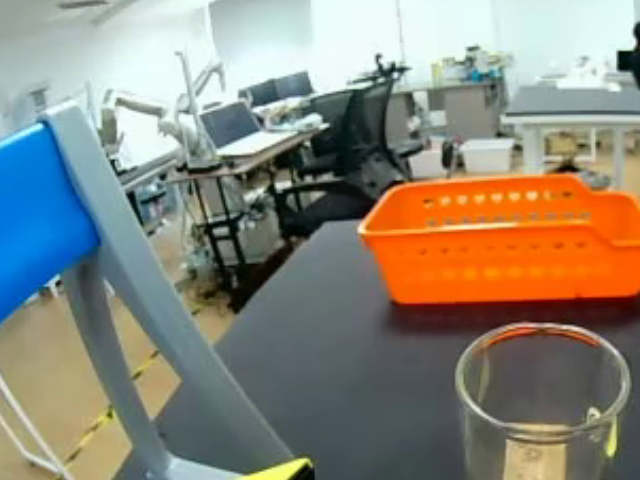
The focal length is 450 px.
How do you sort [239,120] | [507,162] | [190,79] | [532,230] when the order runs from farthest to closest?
[507,162] > [190,79] > [239,120] > [532,230]

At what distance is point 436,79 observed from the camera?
148.03 inches

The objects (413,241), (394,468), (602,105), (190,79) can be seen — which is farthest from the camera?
(190,79)

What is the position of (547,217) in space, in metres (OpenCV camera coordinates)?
(0.263, -0.031, 0.481)

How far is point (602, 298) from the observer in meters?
0.370

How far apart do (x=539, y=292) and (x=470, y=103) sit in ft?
11.469

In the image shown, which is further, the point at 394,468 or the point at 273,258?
the point at 273,258

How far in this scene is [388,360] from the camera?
1.263 feet

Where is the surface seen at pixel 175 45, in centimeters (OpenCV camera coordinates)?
(-217.1, -263.4, 562.8)

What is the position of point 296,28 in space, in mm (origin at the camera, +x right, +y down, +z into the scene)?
(-490, -2726, 5477)

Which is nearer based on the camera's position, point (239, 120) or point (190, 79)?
point (239, 120)

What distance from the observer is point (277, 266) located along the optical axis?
2.611 metres

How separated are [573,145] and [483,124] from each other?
0.816 m

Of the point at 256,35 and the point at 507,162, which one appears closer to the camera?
the point at 507,162

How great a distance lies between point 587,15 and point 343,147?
398.0 centimetres

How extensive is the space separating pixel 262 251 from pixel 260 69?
4.081 meters

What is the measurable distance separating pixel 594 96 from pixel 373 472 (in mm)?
2126

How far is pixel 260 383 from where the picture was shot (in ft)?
1.333

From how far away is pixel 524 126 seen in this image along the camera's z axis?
1529 mm

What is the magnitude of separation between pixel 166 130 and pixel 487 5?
3663mm

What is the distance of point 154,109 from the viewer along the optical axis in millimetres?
2557

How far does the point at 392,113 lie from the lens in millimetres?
3901

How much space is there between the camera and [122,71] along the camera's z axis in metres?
4.870
